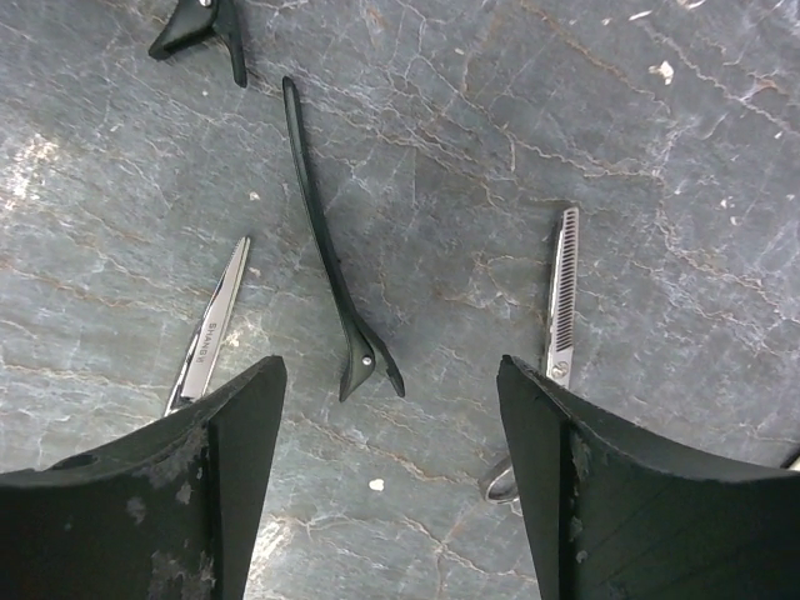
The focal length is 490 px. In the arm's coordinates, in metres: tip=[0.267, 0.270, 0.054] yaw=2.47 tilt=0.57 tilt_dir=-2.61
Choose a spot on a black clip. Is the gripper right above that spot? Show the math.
Black clip: at (195, 21)
Where the gripper would land: (368, 321)
Gap right in the picture ≈ -0.049 m
Gap up in the picture ≈ 0.098 m
Picture right, in the arm's axes = (cos(yaw), sin(yaw)) = (cos(2.47), sin(2.47)) = (-0.783, 0.622)
Picture up, in the arm's axes = (-sin(yaw), cos(yaw)) = (-0.622, -0.783)
Move = gap right × picture right + gap up × picture up = -0.049 × (-0.783, 0.622) + 0.098 × (-0.622, -0.783) = (-0.023, -0.107) m
Target = tip + move = (0.267, 0.270) + (-0.023, -0.107) = (0.244, 0.163) m
Length of the move = √((-0.023)² + (-0.107)²) = 0.109 m
Lined up (within 0.02 m)? 0.109 ≥ 0.02, so no
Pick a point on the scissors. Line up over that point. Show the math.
Scissors: at (190, 386)
Where the gripper would land: (368, 321)
Gap right in the picture ≈ -0.067 m
Gap up in the picture ≈ -0.021 m
Picture right, in the arm's axes = (cos(yaw), sin(yaw)) = (cos(2.47), sin(2.47)) = (-0.783, 0.622)
Picture up, in the arm's axes = (-sin(yaw), cos(yaw)) = (-0.622, -0.783)
Move = gap right × picture right + gap up × picture up = -0.067 × (-0.783, 0.622) + (-0.021) × (-0.622, -0.783) = (0.066, -0.025) m
Target = tip + move = (0.267, 0.270) + (0.066, -0.025) = (0.333, 0.245) m
Length of the move = √(0.066² + (-0.025)²) = 0.071 m
Lined up already (within 0.02 m)? 0.071 ≥ 0.02, so no
